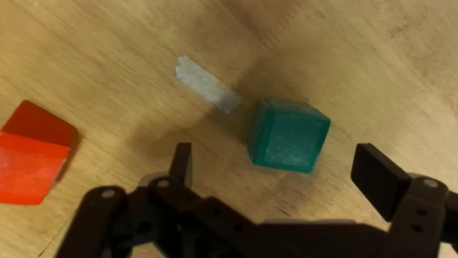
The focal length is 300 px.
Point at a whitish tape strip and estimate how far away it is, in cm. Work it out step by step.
Pixel: (197, 79)
Opposite edges: (179, 66), (235, 106)
Apparent size = sqrt((235 - 179)**2 + (106 - 66)**2) = 69 px
Physical size ~ 3.8 cm
Distance = focal length * physical size / apparent size = 300 * 3.8 / 69 = 16.5 cm
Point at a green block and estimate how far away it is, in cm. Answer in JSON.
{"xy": [290, 127], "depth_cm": 14.7}
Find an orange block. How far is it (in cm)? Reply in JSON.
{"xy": [32, 146], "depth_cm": 13.9}
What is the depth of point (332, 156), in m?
0.185
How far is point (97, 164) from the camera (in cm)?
17.7
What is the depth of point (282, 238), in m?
0.085
